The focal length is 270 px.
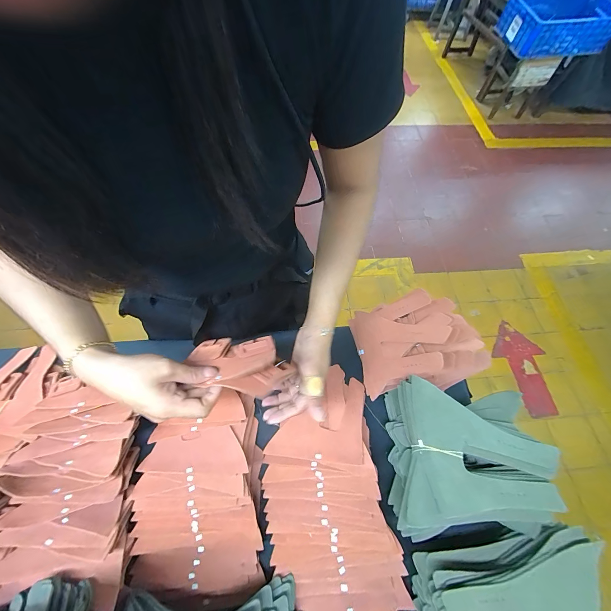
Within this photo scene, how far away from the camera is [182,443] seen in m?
0.43

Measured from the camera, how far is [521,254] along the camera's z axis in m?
1.57

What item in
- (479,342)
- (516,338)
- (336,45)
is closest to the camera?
(336,45)

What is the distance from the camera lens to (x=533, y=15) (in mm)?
1555

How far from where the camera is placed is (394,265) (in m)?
1.55

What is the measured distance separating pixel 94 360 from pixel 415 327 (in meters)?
0.44

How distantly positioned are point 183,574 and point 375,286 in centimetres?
137.2

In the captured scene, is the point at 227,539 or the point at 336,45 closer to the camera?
the point at 336,45

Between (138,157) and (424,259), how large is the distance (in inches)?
64.16

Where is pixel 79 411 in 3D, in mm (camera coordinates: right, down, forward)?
(-348, 163, 422)

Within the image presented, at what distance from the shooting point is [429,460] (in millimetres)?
357

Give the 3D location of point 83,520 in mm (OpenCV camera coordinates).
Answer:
(-293, 283, 361)

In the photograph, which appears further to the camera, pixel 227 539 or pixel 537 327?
pixel 537 327

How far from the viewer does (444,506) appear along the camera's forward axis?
0.33 meters

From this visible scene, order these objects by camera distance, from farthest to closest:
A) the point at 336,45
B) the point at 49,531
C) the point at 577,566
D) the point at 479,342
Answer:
the point at 479,342 → the point at 49,531 → the point at 577,566 → the point at 336,45

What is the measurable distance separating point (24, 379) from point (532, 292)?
2.00 m

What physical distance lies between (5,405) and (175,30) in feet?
1.97

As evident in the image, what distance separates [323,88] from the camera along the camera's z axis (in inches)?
7.81

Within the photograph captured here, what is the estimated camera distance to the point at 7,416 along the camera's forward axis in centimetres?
43.4

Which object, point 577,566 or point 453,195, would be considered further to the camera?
point 453,195

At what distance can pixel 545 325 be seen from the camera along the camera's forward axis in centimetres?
140.5

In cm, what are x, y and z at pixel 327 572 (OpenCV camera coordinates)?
(2.9, 36.1, 37.1)

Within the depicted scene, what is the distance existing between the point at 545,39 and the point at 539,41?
3.3 cm
